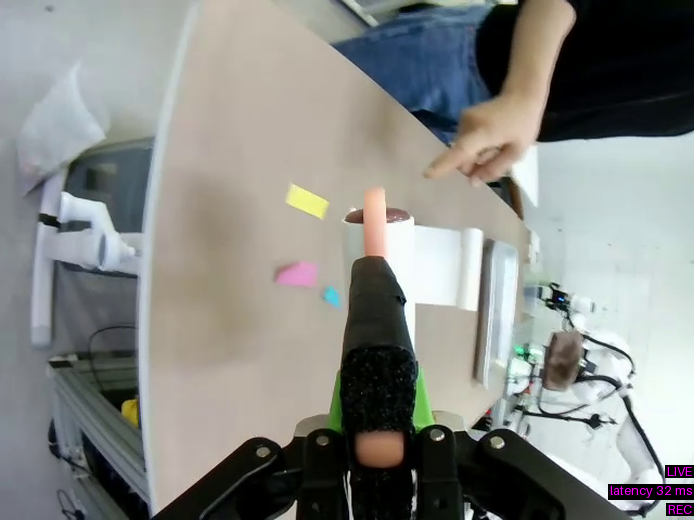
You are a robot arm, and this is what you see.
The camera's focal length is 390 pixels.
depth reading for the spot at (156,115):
1037mm
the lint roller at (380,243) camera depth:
193mm
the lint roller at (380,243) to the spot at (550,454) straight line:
4116mm
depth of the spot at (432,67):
680mm
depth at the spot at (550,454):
3251mm
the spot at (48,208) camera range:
784mm
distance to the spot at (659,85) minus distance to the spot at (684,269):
-2160mm
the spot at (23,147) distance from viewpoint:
676mm
